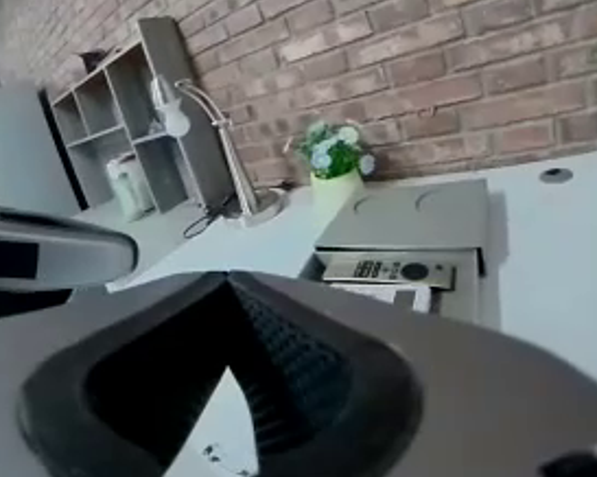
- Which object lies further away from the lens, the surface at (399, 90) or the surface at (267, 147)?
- the surface at (267, 147)
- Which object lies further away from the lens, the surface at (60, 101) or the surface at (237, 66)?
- the surface at (60, 101)
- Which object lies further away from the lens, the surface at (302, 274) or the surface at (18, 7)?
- the surface at (18, 7)
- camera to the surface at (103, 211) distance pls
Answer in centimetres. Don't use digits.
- one hundred thirty-six centimetres
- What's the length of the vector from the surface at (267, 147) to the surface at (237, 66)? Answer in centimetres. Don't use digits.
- twenty-four centimetres
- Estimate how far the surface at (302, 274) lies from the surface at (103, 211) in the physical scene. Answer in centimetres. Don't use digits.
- one hundred twenty-three centimetres
